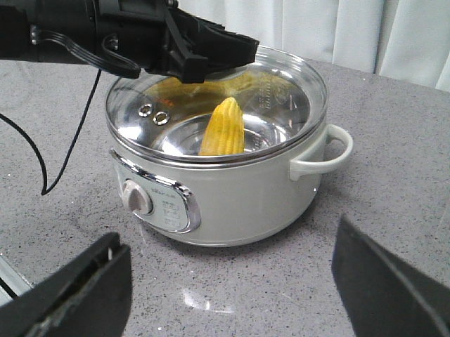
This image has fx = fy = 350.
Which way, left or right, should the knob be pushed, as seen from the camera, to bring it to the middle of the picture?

Right

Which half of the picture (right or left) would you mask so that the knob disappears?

Left

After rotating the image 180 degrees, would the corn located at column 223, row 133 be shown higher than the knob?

No

